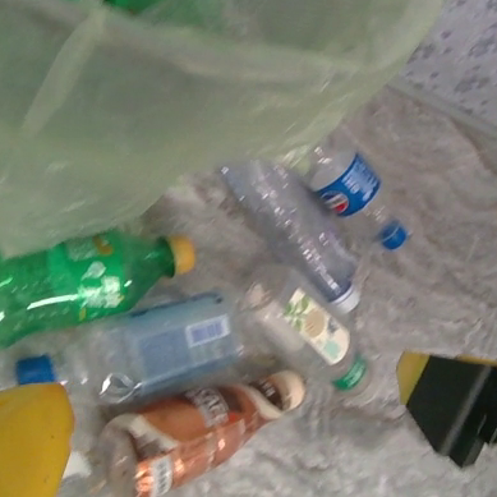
Prompt: If the blue-capped bottle located at 341,176 got shoved toward the brown bottle located at 157,447, would it move to the right from the camera's view?
a: no
b: yes
Response: a

Prompt: Always grabbing the leftmost remaining item in view, which of the green bottle located at 1,300 or the blue-capped bottle located at 341,176 gets picked second?
a: the blue-capped bottle
b: the green bottle
Response: a

Prompt: Scanning the image from left to right, is the green bottle located at 1,300 passed before the brown bottle located at 157,447?
a: yes
b: no
Response: a

